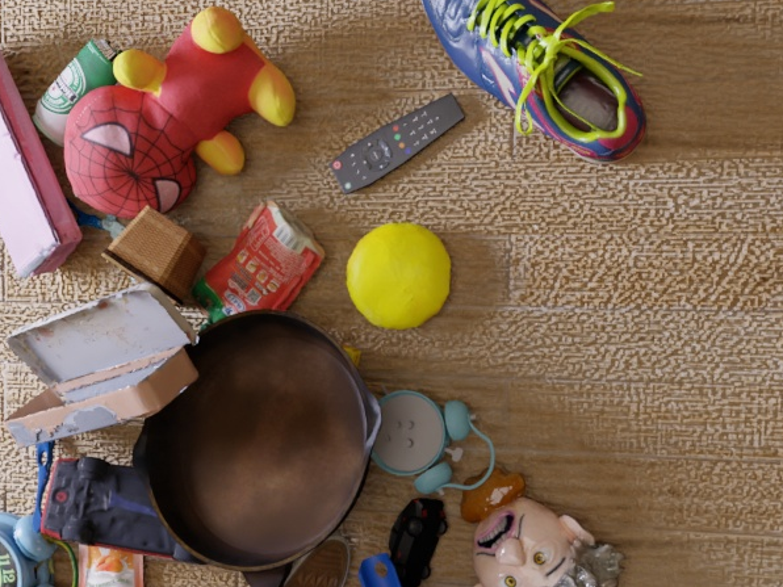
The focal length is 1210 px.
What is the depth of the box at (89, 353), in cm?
108.6
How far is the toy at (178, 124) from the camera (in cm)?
107.7
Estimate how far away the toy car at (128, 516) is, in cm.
113.5
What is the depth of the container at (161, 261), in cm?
108.9
